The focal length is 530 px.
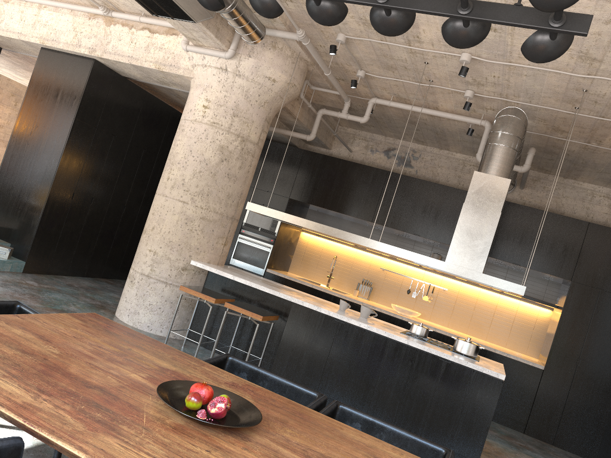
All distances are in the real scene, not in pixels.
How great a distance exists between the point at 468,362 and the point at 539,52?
3564 millimetres

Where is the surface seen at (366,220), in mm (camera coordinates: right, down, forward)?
(953, -127, 8328)

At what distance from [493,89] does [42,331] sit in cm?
515

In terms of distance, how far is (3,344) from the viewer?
2.14 m

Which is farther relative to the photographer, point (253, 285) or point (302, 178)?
point (302, 178)

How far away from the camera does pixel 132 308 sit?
6171 millimetres

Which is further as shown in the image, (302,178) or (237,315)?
(302,178)

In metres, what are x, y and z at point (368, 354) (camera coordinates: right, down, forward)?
(0.62, 1.25, 5.25)

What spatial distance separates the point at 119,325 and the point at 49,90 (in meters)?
5.52

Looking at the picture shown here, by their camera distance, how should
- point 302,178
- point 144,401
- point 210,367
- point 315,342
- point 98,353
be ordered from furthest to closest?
point 302,178 → point 315,342 → point 210,367 → point 98,353 → point 144,401

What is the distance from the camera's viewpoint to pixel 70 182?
732 cm

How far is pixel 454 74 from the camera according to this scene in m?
5.77

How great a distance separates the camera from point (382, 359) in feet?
17.0

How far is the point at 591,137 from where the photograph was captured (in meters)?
6.32

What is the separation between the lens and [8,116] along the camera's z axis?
15.6 meters

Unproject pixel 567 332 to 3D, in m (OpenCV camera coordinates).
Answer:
(3.54, 1.40, 7.15)

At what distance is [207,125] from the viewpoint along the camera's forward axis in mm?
6179

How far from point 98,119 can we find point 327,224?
13.7ft

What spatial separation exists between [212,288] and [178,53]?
2.90 m

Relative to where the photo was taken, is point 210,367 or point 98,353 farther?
point 210,367

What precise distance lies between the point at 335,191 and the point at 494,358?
11.2 feet

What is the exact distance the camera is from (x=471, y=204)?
17.7ft

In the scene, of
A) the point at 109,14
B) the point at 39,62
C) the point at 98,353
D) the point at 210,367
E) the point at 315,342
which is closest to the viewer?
the point at 98,353
